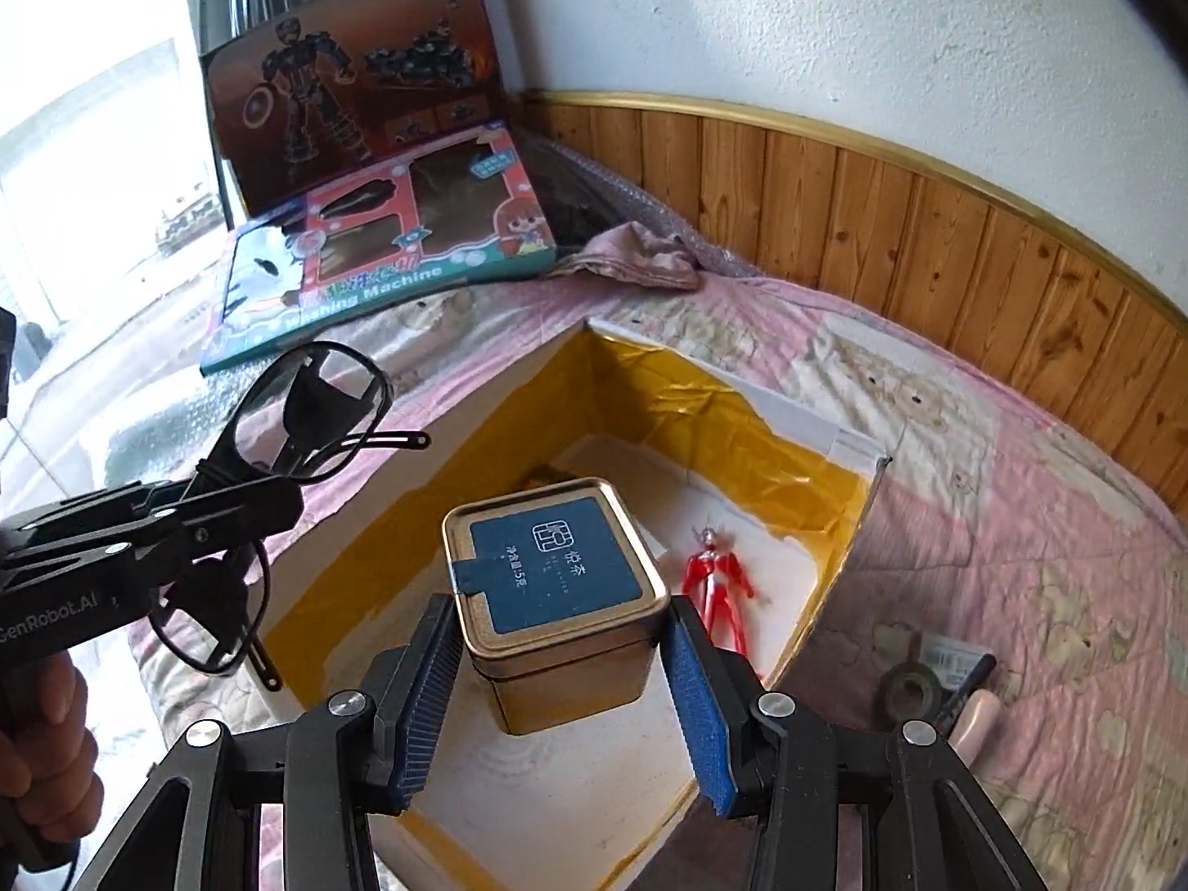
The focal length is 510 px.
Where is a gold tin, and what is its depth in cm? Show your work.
Location: (573, 667)
Endpoints: (462, 628), (660, 575)
Apparent span = √((660 - 462)² + (628 - 575)²) = 205 px
Physical span ≈ 4.6 cm
Distance from the camera = focal length × physical span / apparent span = 510 × 4.6 / 205 = 11.4 cm
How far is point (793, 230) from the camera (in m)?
0.523
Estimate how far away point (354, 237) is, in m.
0.594
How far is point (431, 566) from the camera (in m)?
0.342
